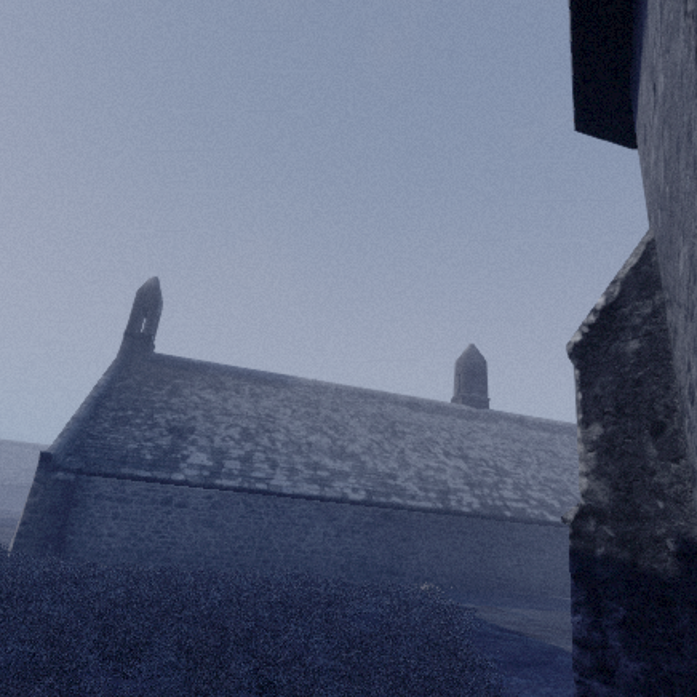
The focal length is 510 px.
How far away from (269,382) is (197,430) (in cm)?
588

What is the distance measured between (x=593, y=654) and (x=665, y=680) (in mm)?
648

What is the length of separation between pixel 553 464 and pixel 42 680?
26244 mm

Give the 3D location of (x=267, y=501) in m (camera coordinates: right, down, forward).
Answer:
(-3.02, 5.68, 19.66)

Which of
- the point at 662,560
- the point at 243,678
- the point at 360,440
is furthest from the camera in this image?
the point at 360,440

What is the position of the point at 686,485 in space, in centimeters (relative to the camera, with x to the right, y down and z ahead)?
(300, 120, 458)

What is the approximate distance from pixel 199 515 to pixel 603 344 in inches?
659

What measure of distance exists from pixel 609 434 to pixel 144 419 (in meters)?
19.6

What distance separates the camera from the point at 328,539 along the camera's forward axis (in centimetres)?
1988

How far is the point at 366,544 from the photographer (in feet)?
66.4

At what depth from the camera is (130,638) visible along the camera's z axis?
675cm

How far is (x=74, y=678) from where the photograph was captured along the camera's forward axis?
16.2 feet

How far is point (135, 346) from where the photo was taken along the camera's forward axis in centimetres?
2528

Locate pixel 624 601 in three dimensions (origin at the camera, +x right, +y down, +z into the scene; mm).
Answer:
(2534, 2311, 4815)

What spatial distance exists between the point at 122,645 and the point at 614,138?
9362 millimetres

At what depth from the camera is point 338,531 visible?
65.8 ft

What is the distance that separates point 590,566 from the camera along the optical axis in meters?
5.15

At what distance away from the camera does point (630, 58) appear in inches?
231

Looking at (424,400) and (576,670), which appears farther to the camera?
(424,400)

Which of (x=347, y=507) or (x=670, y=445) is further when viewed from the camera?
(x=347, y=507)

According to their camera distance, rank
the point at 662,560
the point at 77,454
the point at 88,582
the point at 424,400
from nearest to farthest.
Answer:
1. the point at 662,560
2. the point at 88,582
3. the point at 77,454
4. the point at 424,400

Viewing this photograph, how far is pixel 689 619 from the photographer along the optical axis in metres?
4.35
